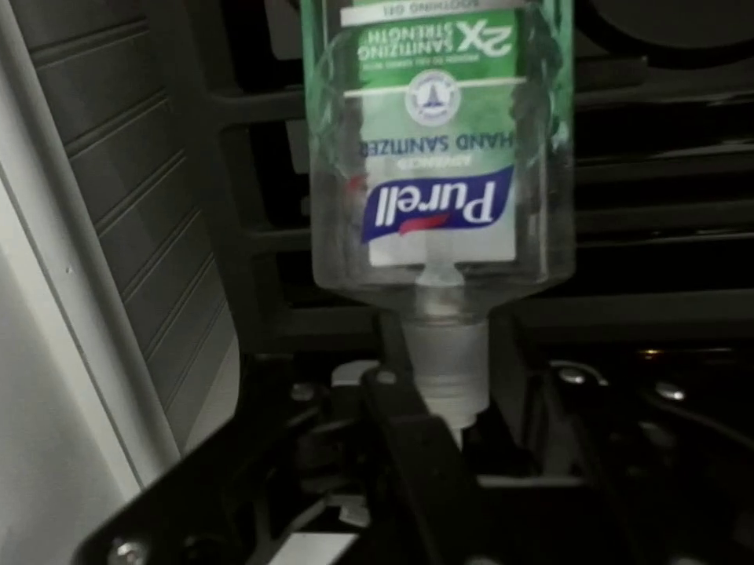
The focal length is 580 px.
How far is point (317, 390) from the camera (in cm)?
12.0
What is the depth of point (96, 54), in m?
0.284
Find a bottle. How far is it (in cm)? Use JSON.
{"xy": [437, 75], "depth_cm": 13.5}
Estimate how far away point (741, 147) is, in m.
0.199
